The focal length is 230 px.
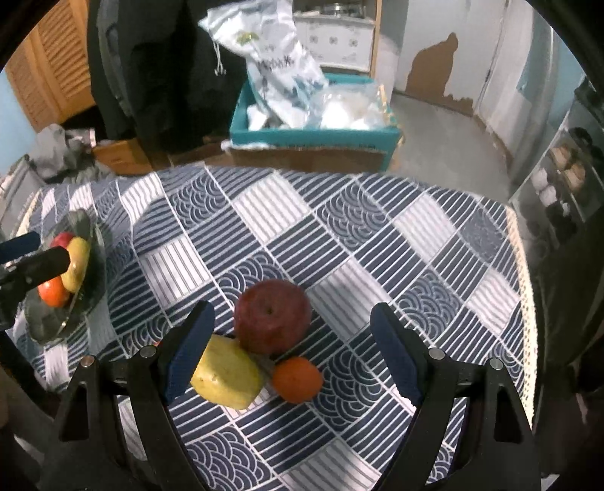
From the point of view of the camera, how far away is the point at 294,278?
0.871ft

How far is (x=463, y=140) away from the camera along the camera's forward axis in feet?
3.259

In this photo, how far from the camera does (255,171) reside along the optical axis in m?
0.309

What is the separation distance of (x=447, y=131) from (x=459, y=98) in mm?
444

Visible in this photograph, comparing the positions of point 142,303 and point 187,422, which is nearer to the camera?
point 187,422

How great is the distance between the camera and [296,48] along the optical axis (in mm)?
418

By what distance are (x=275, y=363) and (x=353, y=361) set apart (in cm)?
8.2

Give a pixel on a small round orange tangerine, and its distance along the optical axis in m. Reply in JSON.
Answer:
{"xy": [297, 378], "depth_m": 0.179}

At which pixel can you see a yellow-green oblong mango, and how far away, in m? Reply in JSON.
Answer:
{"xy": [226, 372], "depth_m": 0.166}

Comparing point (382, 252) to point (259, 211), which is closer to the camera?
point (382, 252)

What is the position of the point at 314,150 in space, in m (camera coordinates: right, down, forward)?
(0.046, -0.193, 0.449)

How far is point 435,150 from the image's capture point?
36.85 inches

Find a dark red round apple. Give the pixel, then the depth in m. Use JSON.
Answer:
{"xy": [273, 314], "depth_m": 0.188}

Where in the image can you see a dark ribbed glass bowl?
[88, 286]

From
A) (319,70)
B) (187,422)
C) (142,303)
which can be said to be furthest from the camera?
(319,70)

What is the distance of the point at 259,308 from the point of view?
7.66 inches

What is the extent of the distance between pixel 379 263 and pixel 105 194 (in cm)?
47.4

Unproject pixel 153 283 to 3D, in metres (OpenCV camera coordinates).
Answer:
(-0.171, 0.047, 0.248)

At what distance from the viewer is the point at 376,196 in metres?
0.290

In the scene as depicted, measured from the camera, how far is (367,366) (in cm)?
21.3

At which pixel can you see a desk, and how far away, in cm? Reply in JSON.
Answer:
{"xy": [414, 212], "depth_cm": 28.1}

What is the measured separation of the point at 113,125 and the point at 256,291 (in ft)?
2.330
